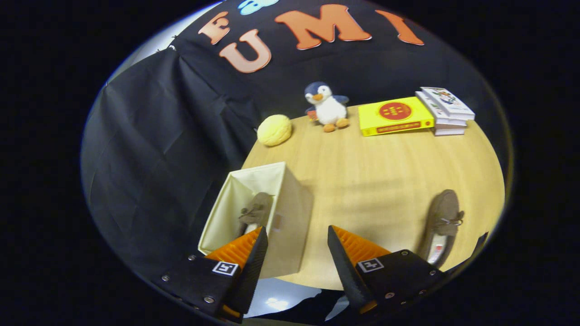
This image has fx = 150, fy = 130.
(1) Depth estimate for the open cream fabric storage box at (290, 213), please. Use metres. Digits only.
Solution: 0.279
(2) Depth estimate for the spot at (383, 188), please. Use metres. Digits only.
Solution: 0.328
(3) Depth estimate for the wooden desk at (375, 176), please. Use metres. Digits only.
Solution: 0.358
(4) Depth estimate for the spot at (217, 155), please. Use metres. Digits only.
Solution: 0.941
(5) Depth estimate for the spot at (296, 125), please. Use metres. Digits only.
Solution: 0.702
